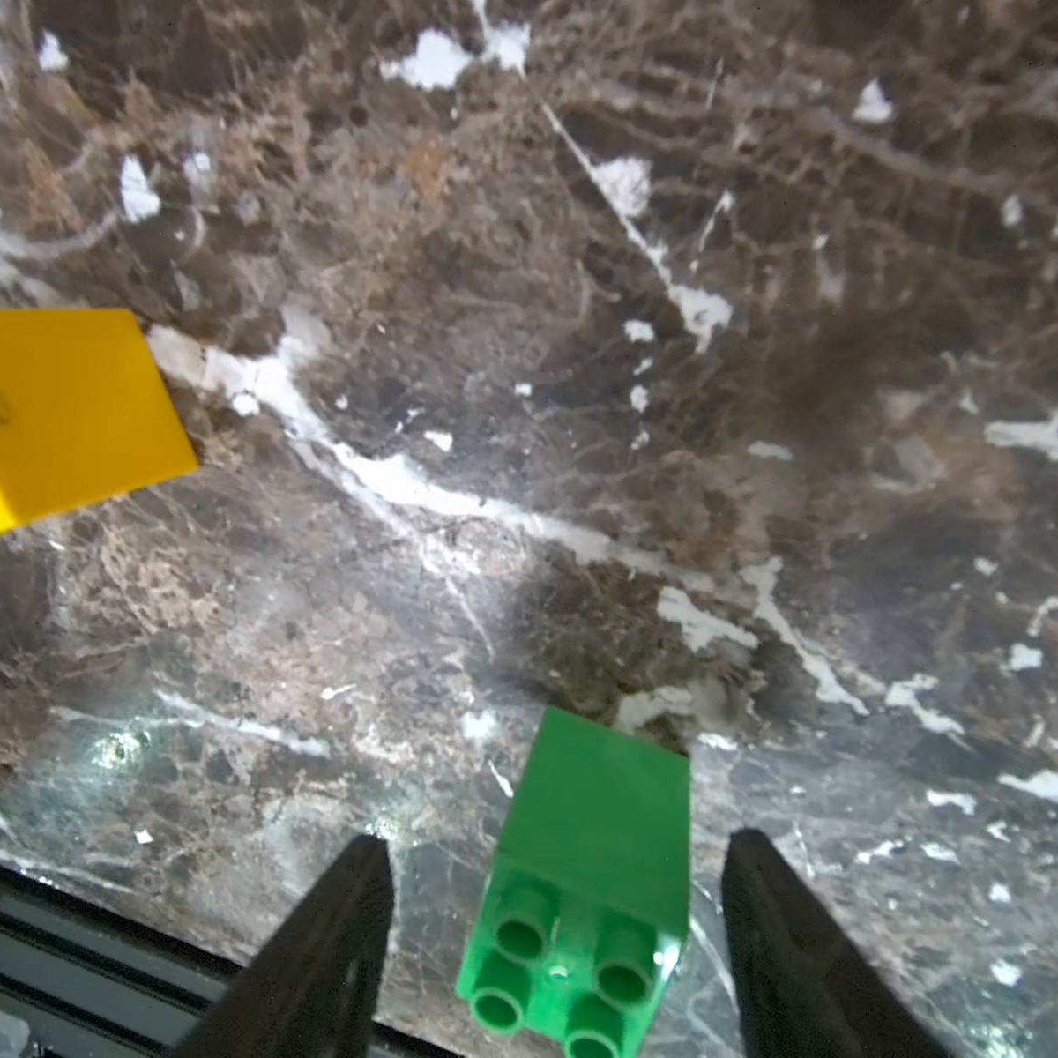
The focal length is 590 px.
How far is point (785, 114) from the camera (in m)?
0.088
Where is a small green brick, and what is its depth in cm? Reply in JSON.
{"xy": [581, 931], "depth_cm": 9.1}
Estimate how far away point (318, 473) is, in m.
0.122
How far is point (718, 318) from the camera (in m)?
0.098
